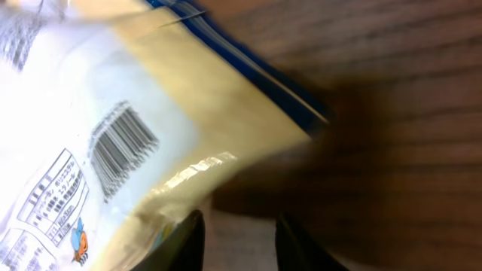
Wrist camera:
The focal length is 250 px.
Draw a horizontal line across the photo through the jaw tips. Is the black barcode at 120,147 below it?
No.
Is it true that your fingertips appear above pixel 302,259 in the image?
Yes.
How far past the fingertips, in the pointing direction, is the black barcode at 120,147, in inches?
Approx. 0.8 in.
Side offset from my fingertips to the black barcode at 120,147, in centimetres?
Maybe 5.0 cm to the left.
